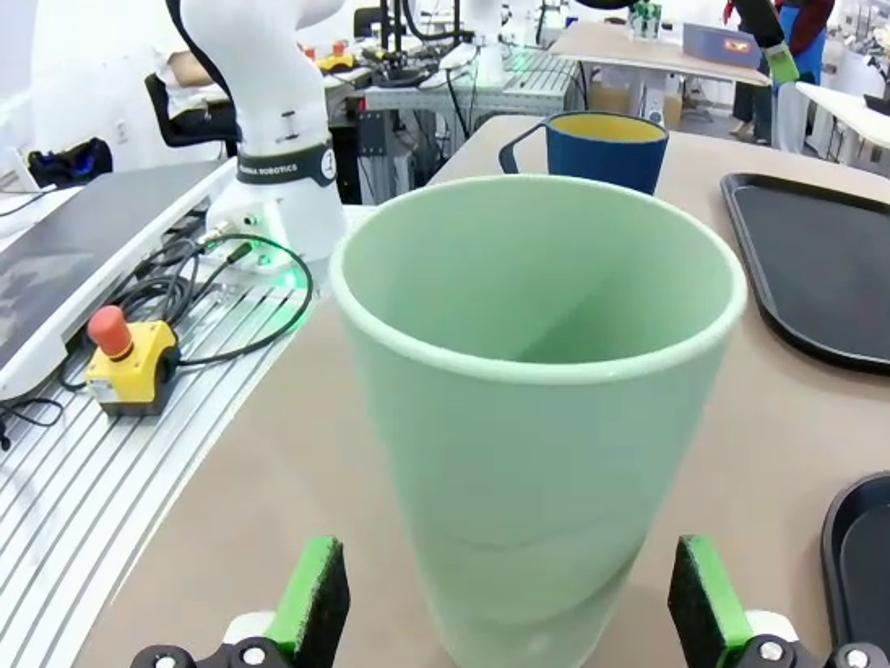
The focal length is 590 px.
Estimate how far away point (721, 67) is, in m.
1.410
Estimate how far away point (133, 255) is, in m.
0.636
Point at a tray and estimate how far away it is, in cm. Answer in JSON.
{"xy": [856, 281], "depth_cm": 44.1}
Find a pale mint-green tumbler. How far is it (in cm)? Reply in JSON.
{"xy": [540, 319], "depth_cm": 17.6}
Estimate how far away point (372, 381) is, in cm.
10.7
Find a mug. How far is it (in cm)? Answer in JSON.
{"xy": [596, 147], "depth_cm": 32.2}
